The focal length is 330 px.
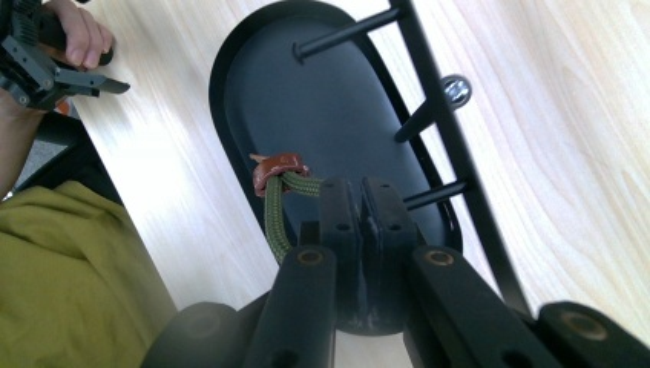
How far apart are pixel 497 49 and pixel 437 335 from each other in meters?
0.294

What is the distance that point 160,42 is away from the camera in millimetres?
317

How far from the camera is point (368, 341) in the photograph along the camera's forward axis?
12.40 inches

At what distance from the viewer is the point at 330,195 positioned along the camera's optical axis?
0.096m

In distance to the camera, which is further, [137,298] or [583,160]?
[137,298]

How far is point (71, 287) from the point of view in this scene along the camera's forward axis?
35.9 centimetres

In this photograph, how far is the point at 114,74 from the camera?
32.5cm

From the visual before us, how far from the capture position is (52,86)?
22.3 centimetres

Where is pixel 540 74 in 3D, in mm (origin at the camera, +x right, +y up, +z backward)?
(182, 92, -279)

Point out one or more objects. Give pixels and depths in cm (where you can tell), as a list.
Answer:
- green cord (275, 210)
- tray (322, 98): 30.1 cm

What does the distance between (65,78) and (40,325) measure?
0.927 ft

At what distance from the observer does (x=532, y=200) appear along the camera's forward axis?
0.287 m

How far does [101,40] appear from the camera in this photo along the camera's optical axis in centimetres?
29.8

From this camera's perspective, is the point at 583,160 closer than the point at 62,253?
Yes

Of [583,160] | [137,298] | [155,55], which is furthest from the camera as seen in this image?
[137,298]

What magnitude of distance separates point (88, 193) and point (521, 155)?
482 millimetres

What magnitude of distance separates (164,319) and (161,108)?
23.6 centimetres

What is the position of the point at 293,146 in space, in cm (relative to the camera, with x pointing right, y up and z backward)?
(-2.8, 3.4, -30.8)
